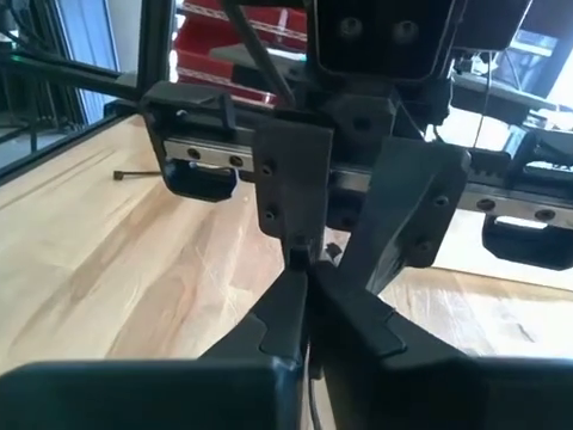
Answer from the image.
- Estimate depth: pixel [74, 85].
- 54.5 cm
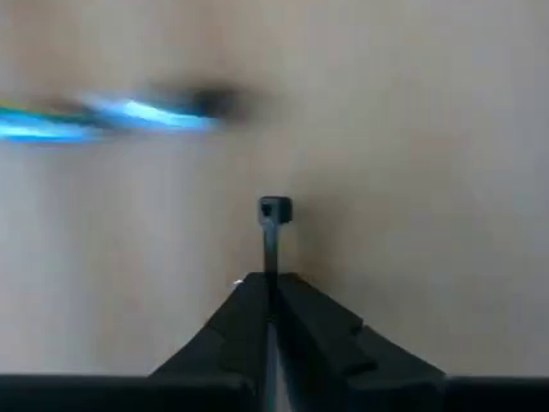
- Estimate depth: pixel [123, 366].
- 11.5 cm
